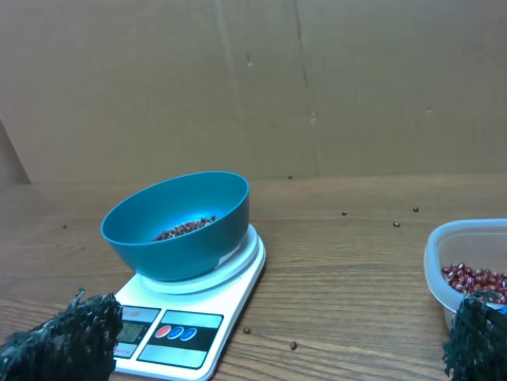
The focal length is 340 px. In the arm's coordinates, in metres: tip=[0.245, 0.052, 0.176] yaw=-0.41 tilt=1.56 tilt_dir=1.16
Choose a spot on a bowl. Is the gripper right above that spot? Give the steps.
Bowl: at (175, 224)
Going straight down, the gripper lands: below the picture
Error right in the picture ≈ -0.179 m
Error up in the picture ≈ 0.328 m
Picture right, in the arm's axes = (cos(yaw), sin(yaw)) = (cos(-0.41), sin(-0.41)) = (0.917, -0.399)
Picture up, in the arm's axes = (-sin(yaw), cos(yaw)) = (0.399, 0.917)
Move = error right * picture right + error up * picture up = -0.179 * (0.917, -0.399) + 0.328 * (0.399, 0.917) = (-0.033, 0.372) m
New position = tip + move = (0.245, 0.052) + (-0.033, 0.372) = (0.212, 0.424) m
Length of the move = sqrt((-0.033)^2 + 0.372^2) = 0.373 m
Lined up (within 0.02 m)? 0.373 >= 0.02, so no
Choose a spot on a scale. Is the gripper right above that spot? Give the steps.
Scale: at (183, 324)
Going straight down, the gripper lands: below the picture
Error right in the picture ≈ -0.131 m
Error up in the picture ≈ 0.174 m
Picture right, in the arm's axes = (cos(yaw), sin(yaw)) = (cos(-0.41), sin(-0.41)) = (0.917, -0.399)
Picture up, in the arm's axes = (-sin(yaw), cos(yaw)) = (0.399, 0.917)
Move = error right * picture right + error up * picture up = -0.131 * (0.917, -0.399) + 0.174 * (0.399, 0.917) = (-0.051, 0.212) m
New position = tip + move = (0.245, 0.052) + (-0.051, 0.212) = (0.194, 0.264) m
Length of the move = sqrt((-0.051)^2 + 0.212^2) = 0.218 m
Lined up (within 0.02 m)? 0.218 >= 0.02, so no
